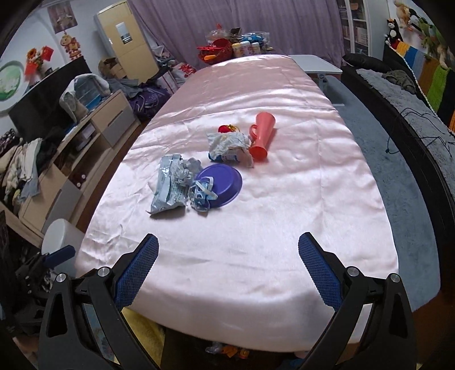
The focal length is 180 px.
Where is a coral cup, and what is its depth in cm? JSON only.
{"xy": [262, 137], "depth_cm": 26.5}
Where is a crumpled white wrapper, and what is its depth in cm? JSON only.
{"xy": [227, 144], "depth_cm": 25.6}
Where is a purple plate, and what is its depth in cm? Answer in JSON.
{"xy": [224, 182], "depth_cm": 24.1}
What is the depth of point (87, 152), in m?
1.24
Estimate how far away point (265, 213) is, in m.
0.21
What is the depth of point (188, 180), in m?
0.25
